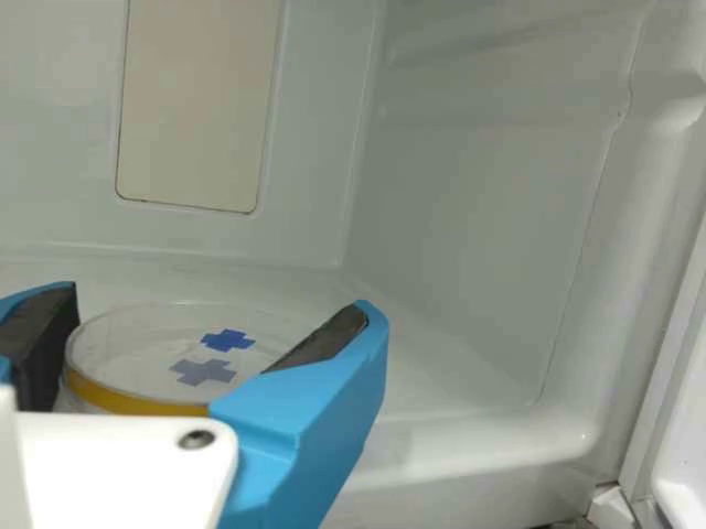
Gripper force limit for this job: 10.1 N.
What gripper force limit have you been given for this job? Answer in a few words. 10.1 N
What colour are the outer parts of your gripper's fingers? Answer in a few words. Bright blue
How far off is the point at (218, 111) from whoever took this picture? Reply in plain English. The camera sees the point at (218, 111) at a depth of 33.9 cm.
Find the distance between the open white cabinet at pixel (474, 220) and the camera. Reply in plain English. From where the picture was taken, the open white cabinet at pixel (474, 220) is about 26.3 cm away.
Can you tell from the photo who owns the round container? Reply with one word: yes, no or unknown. Unknown
Relative to the camera, is the point at (569, 508) farther off than the point at (519, 168)? Answer yes or no. No.
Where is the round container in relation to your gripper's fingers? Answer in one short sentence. The round container is between your gripper's two fingers.
Using depth, how far is the open white cabinet at pixel (474, 220) from the point at (569, 508)? Reply in plain English. The actual distance between the open white cabinet at pixel (474, 220) and the point at (569, 508) is close to 14.1 cm.
